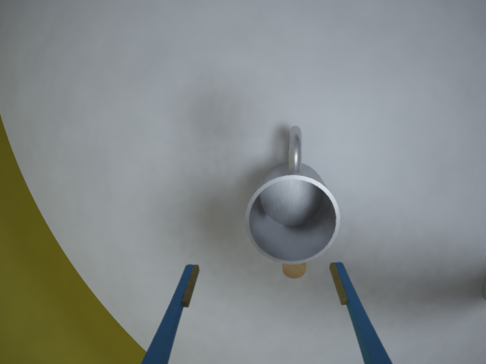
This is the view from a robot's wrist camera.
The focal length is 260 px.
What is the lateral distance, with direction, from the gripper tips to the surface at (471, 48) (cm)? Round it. Roughly 26 centimetres right for the surface at (471, 48).
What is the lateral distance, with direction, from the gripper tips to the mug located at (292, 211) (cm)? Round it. Roughly 3 centimetres right for the mug located at (292, 211).
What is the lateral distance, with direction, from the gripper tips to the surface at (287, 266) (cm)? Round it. Roughly 2 centimetres right for the surface at (287, 266).
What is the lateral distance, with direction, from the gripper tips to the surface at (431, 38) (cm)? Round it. Roughly 20 centimetres right for the surface at (431, 38).
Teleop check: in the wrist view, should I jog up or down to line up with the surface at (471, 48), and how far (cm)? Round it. Approximately 16 centimetres up.
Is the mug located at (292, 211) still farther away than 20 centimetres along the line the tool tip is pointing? no
